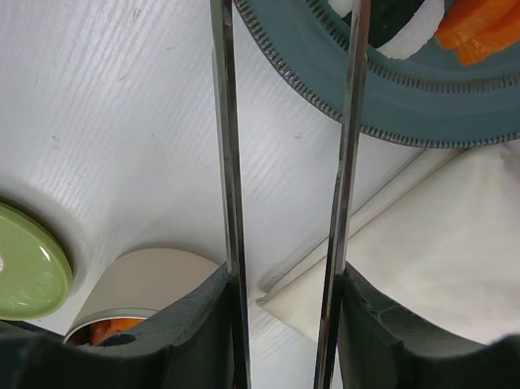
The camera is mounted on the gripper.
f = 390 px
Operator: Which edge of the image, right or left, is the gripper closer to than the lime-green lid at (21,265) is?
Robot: right
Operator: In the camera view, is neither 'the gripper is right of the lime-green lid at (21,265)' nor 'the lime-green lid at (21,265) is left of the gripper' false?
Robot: yes
